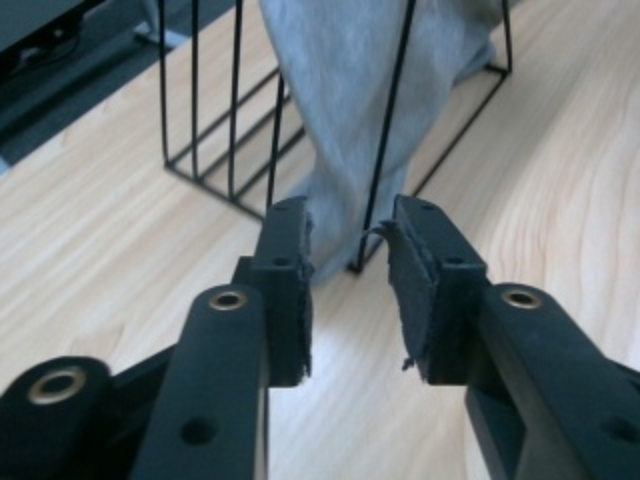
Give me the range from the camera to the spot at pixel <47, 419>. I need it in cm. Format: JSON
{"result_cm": 5.6}
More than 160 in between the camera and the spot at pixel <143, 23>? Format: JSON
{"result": false}
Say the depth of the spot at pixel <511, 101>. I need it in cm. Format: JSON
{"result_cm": 29.2}
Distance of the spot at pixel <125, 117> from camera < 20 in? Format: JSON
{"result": true}
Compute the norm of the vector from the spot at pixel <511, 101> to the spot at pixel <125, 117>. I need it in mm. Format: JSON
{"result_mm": 290}
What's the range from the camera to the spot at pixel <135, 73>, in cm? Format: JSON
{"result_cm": 155.9}
